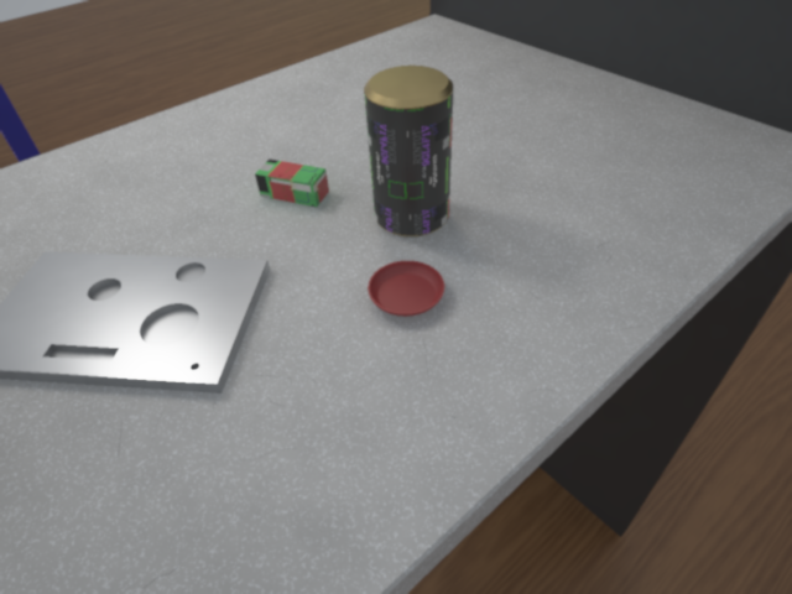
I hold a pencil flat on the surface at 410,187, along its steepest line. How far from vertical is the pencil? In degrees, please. 0 deg.
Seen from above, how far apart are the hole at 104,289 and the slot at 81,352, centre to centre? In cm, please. 6.3 cm.
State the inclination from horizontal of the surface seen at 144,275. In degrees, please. 0 deg.
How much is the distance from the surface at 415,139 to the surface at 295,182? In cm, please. 14.0 cm.
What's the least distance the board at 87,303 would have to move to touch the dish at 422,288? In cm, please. 8.4 cm.
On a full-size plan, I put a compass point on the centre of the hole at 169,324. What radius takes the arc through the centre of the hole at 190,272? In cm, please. 5.5 cm.
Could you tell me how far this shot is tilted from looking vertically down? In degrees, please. 45 deg.
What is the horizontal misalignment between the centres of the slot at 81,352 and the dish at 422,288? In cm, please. 23.1 cm.
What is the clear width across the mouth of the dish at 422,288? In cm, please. 5.4 cm.
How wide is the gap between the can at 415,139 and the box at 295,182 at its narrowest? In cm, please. 5.4 cm.
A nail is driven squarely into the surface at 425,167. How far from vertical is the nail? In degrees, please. 90 deg.
